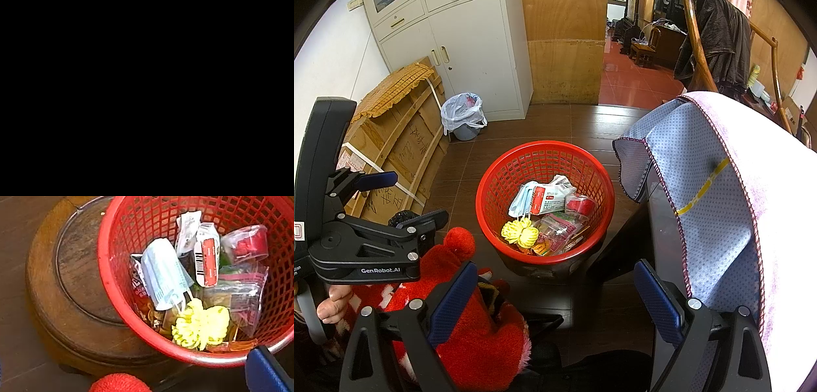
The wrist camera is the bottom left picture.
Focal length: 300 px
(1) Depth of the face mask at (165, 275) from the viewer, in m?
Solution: The face mask at (165, 275) has a depth from the camera of 0.282 m.
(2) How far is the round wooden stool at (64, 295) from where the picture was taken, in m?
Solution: From where the picture was taken, the round wooden stool at (64, 295) is about 0.418 m away.
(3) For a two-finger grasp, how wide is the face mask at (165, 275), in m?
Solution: The face mask at (165, 275) measures 0.042 m across.
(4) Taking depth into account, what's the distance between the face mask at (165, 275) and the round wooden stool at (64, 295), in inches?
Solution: As the crow flies, the face mask at (165, 275) to the round wooden stool at (64, 295) is 7.3 in.
